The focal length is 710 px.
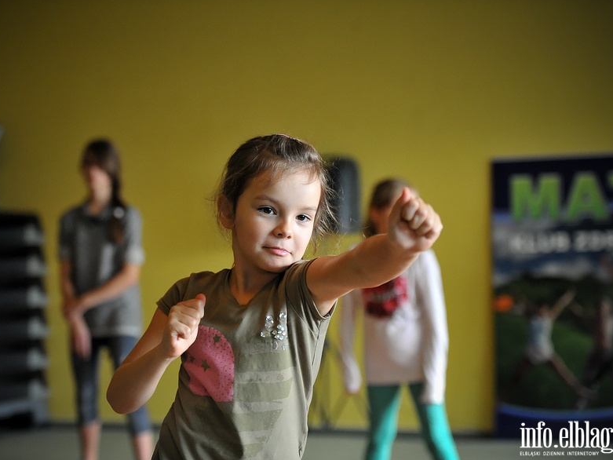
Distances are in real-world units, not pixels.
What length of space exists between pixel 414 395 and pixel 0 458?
2.20 metres

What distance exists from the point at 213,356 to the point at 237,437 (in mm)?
124

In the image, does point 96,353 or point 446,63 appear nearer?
point 96,353

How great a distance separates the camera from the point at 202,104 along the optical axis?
4403 mm

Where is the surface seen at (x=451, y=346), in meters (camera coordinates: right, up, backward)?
(0.82, -0.66, -4.05)

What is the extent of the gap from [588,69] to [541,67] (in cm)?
25

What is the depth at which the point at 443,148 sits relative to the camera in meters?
4.12

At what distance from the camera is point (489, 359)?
159 inches

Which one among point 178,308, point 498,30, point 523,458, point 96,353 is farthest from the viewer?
point 498,30

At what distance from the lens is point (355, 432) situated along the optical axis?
410 centimetres

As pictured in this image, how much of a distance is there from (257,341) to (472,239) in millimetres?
3174

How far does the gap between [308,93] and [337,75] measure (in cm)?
20

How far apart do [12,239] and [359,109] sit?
2.26 metres

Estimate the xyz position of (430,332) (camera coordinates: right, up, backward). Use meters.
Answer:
(0.41, -0.34, -2.38)

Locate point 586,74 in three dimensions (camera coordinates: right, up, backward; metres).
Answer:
(1.57, 0.87, -4.02)

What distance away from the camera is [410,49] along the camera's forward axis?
4193 mm

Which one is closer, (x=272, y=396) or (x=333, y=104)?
(x=272, y=396)

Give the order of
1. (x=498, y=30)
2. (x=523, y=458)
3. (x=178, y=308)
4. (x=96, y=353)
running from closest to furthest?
(x=178, y=308) < (x=96, y=353) < (x=523, y=458) < (x=498, y=30)

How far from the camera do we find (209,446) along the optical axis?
3.47 feet

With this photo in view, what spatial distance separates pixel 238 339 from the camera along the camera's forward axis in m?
1.06

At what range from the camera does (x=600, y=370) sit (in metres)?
3.86

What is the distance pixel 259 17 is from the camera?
4366mm

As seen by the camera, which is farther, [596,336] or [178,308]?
[596,336]
